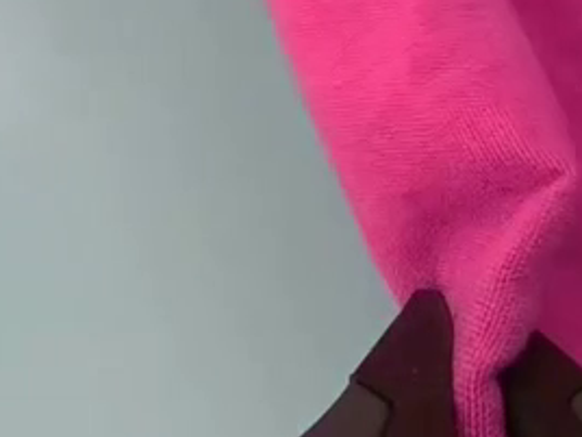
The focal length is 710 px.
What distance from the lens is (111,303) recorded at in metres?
0.241

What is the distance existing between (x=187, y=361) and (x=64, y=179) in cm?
8.8

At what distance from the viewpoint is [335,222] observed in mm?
196

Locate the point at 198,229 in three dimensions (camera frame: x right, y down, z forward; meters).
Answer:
(-0.028, 0.003, 0.225)

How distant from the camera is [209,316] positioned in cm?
21.8

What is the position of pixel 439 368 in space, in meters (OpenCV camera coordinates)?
(0.017, 0.017, 0.077)

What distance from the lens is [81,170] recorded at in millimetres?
259

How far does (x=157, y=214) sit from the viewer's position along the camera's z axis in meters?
0.236

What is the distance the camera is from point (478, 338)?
8.4cm

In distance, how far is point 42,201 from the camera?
0.877ft

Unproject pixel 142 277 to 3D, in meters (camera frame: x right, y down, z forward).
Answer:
(-0.047, 0.019, 0.236)

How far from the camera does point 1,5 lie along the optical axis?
0.981 feet

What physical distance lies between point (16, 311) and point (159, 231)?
0.071 meters

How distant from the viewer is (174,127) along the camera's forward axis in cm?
23.8
